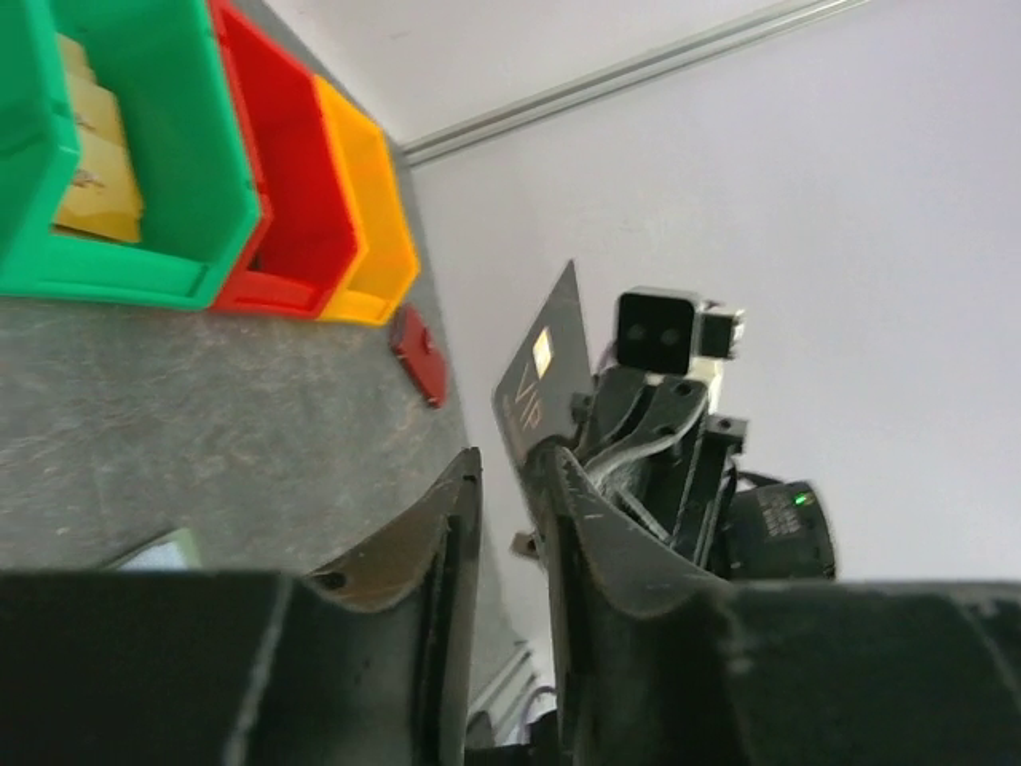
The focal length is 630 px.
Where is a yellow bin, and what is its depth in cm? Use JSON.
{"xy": [380, 275], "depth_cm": 57.8}
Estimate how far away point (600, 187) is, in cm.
87.4
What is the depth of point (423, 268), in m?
0.85
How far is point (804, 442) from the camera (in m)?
0.77
